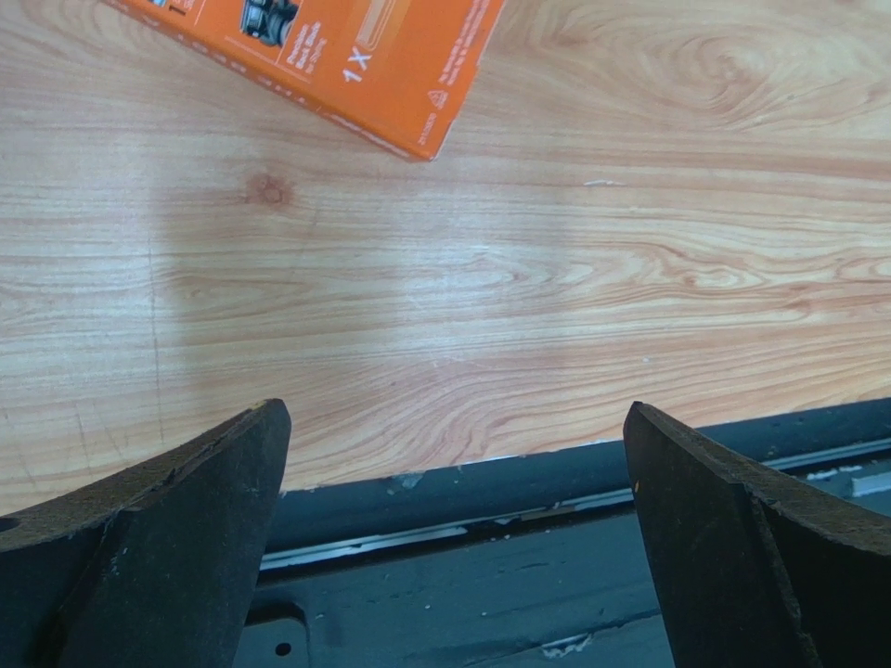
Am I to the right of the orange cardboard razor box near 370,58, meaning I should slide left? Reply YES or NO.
YES.
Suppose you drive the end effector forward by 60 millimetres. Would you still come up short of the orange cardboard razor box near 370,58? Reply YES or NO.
YES.
